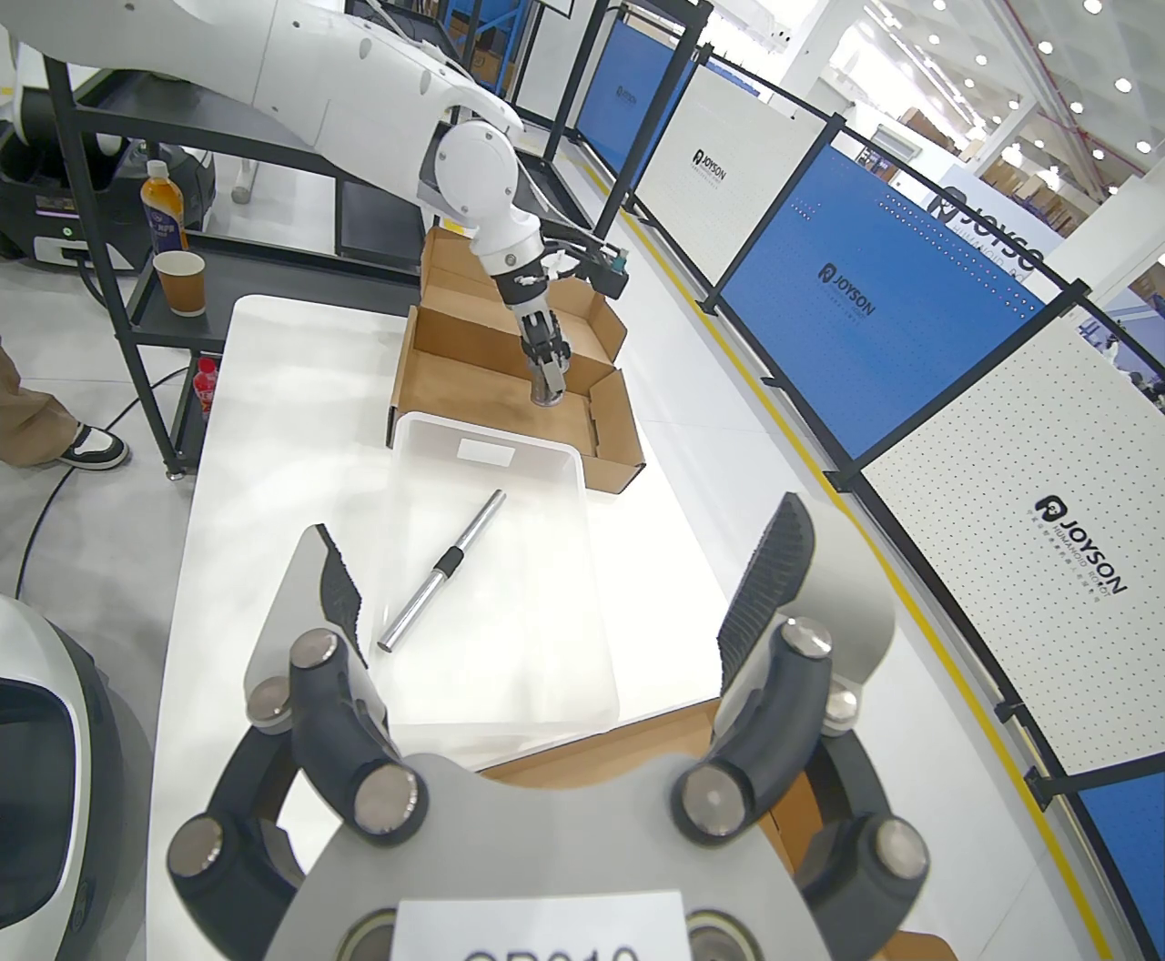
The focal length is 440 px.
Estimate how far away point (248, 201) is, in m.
1.763
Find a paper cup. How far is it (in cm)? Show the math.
Location: (179, 268)
Endpoints: (179, 250), (179, 315)
Size in pixels = 315 - 250 = 65 px
Real size ≈ 10.4 cm
Depth = focal length × real size / size in pixels = 440 × 10.4 / 65 = 70.4 cm
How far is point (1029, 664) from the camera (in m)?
1.397
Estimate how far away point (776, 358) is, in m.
2.210
